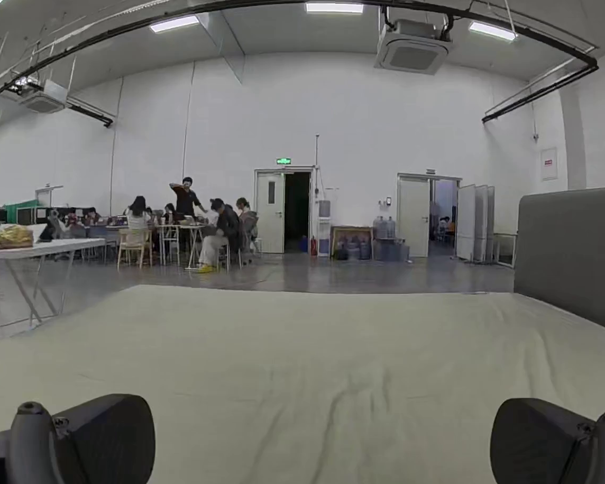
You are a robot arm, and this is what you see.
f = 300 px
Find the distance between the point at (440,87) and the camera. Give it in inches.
about 267.7 inches

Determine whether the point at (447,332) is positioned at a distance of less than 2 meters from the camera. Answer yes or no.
yes

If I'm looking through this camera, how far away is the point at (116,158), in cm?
about 736.9 centimeters

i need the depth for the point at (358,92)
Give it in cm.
about 697.3 centimeters

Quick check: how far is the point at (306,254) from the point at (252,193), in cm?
about 203.4 centimeters

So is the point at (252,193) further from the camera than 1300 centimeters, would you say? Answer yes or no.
no

